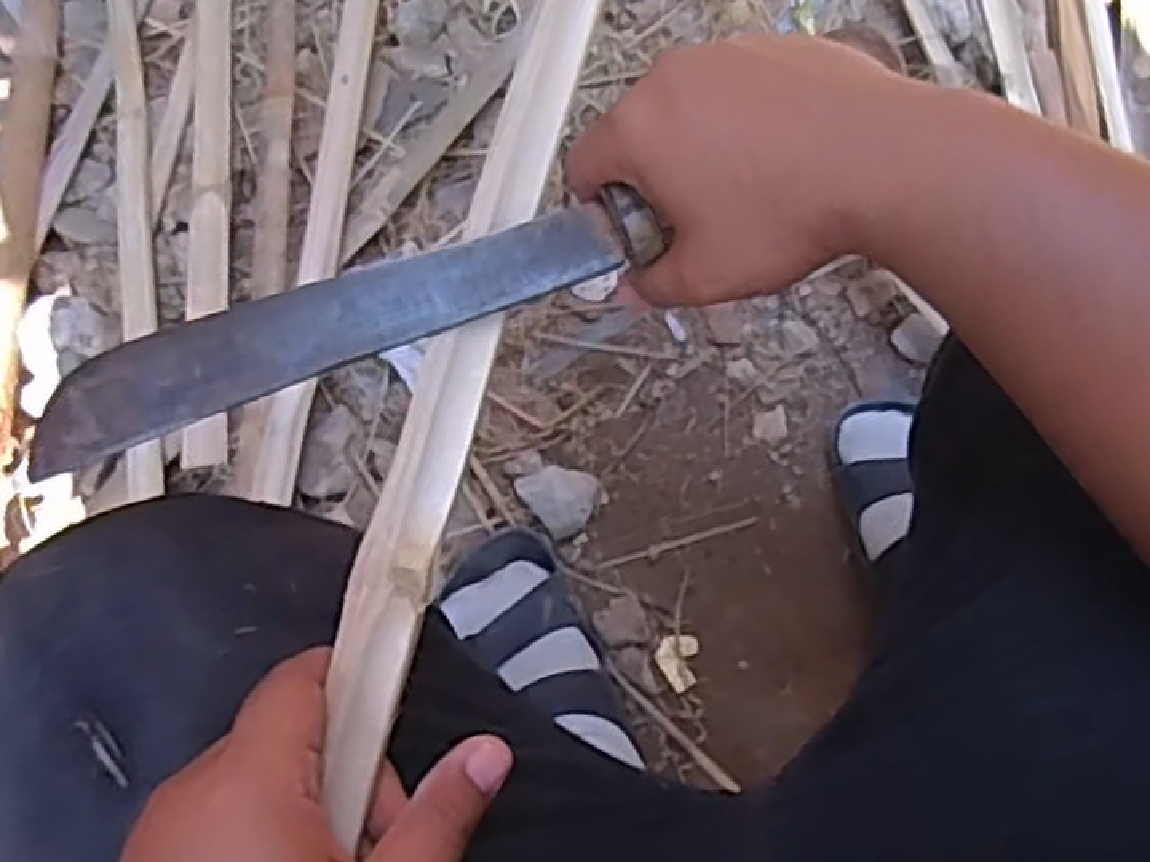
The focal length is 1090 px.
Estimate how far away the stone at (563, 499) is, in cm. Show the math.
Endpoints: (534, 470), (582, 533)
True size ≈ 5.7 cm
Apparent size = √((582 - 534)² + (533 - 470)²) = 79 px
Distance from the camera = focal length · true size / apparent size = 1090 · 5.7 / 79 = 78.6 cm
